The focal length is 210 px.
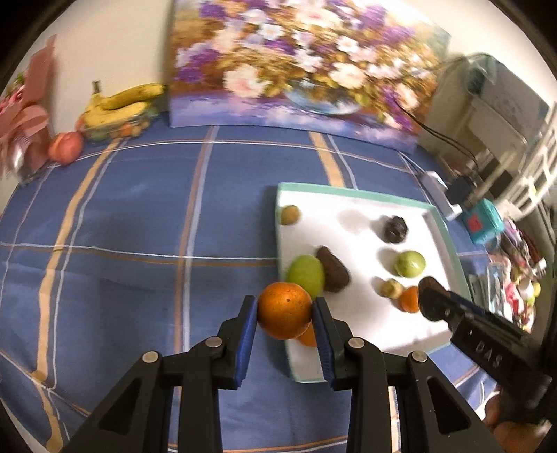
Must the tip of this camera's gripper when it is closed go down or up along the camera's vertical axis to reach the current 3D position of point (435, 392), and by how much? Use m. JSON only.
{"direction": "down", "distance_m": 0.016}

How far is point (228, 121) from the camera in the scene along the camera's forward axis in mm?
367

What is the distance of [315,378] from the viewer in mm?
171

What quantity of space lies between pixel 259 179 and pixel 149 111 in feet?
0.998

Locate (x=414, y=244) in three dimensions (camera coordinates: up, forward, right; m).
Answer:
(0.001, 0.294, 0.211)

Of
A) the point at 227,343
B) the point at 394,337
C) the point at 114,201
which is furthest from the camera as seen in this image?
the point at 114,201

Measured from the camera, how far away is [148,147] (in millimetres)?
310

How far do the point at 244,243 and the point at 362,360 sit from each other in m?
0.202

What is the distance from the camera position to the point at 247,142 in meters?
0.346

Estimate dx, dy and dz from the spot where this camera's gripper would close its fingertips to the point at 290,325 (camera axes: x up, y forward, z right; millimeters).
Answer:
(-9, -20, 5)

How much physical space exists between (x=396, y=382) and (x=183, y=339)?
7.48 inches

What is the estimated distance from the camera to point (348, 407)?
0.168m

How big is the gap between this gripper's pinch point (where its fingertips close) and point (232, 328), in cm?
5.0

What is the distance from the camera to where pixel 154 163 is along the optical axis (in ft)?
0.947

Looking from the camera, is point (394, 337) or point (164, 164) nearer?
point (394, 337)

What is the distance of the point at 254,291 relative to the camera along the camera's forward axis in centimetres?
22.0

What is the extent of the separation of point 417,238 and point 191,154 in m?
0.400

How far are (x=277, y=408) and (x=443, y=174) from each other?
2.223ft

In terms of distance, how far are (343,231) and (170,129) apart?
0.388 m

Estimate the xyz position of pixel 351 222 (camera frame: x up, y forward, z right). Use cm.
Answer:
(3.2, 29.0, 9.8)

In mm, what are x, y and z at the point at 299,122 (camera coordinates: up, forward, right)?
(253, 388, 36)

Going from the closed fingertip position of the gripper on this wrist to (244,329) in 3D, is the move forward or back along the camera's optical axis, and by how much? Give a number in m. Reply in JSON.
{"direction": "back", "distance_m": 0.047}

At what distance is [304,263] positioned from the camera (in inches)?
8.14

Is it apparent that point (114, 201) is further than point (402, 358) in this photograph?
Yes

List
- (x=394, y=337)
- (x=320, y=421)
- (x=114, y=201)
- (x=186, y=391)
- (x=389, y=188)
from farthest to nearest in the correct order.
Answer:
(x=389, y=188)
(x=114, y=201)
(x=394, y=337)
(x=320, y=421)
(x=186, y=391)

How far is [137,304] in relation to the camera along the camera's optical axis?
18.6cm

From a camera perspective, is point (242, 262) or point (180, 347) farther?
point (242, 262)
